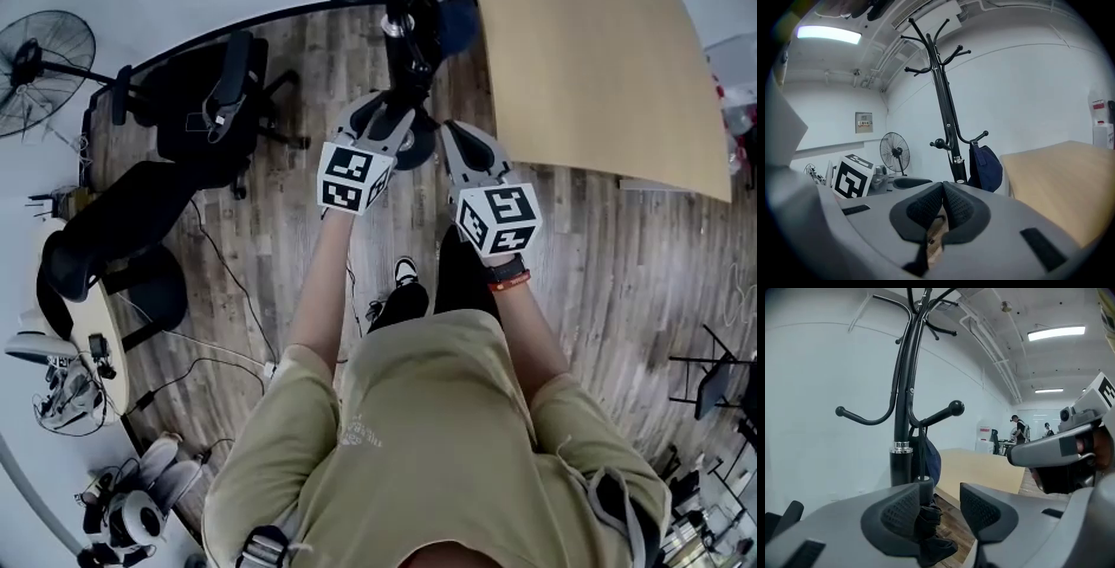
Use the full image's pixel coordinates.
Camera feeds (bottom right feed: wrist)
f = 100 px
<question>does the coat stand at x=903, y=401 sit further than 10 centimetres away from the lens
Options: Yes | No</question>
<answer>Yes</answer>
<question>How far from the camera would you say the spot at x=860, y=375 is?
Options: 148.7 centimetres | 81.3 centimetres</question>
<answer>81.3 centimetres</answer>
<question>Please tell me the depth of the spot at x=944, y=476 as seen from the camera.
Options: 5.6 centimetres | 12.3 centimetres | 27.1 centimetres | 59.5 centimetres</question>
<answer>59.5 centimetres</answer>
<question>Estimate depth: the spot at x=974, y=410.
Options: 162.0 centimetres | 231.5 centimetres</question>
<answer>231.5 centimetres</answer>
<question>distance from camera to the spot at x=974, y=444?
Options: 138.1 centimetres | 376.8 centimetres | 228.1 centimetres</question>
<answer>228.1 centimetres</answer>
